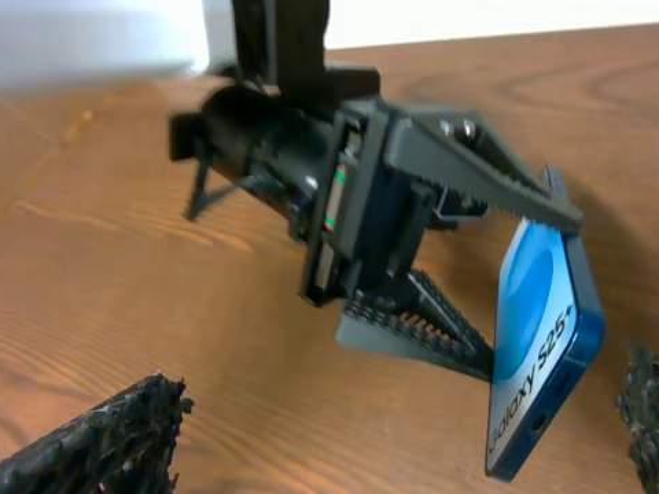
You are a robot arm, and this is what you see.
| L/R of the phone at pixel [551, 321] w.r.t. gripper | Right. |
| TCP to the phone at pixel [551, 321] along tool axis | 2 inches. |
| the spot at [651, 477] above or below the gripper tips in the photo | Below. |
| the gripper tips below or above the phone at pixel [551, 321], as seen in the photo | Below. |
